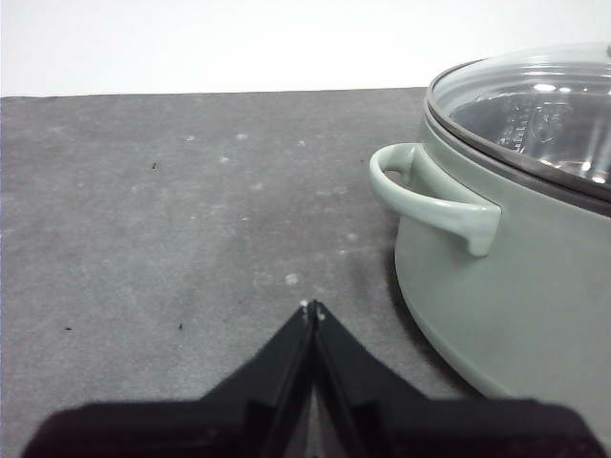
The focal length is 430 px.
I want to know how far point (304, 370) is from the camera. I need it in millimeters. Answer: Approximately 107 mm.
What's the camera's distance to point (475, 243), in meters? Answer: Depth: 0.185 m.
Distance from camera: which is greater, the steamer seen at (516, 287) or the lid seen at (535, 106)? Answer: The farther one is the lid.
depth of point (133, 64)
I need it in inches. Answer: 26.7 in, roughly.
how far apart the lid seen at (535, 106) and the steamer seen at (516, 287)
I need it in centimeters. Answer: ~17.7 cm
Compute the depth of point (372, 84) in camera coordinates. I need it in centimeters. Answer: It's roughly 73.2 cm from the lens.
